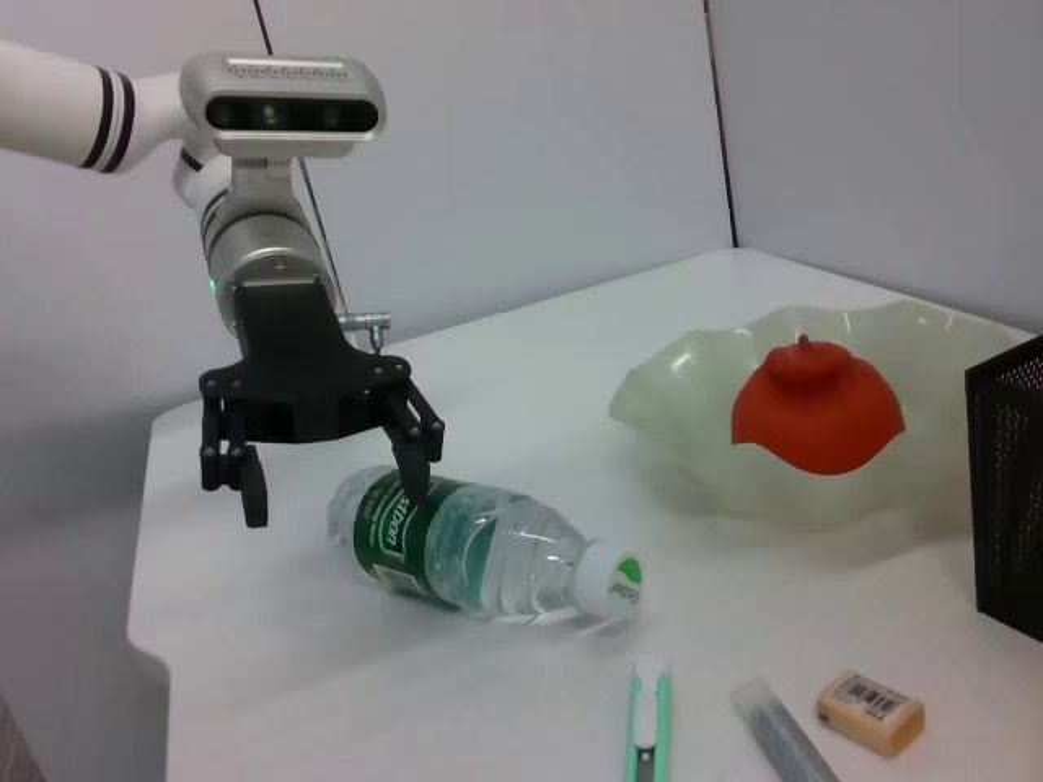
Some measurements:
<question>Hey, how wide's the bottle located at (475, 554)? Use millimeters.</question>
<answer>61 mm</answer>
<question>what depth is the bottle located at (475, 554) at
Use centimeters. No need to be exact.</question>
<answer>46 cm</answer>
